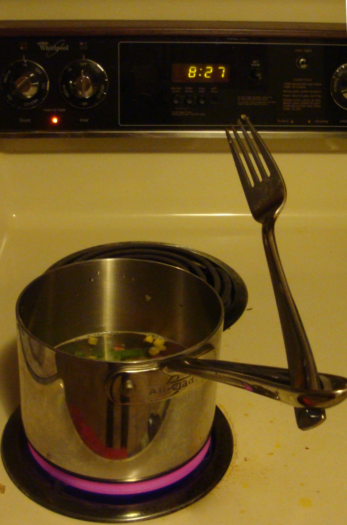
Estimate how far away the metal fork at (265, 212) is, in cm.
36.2
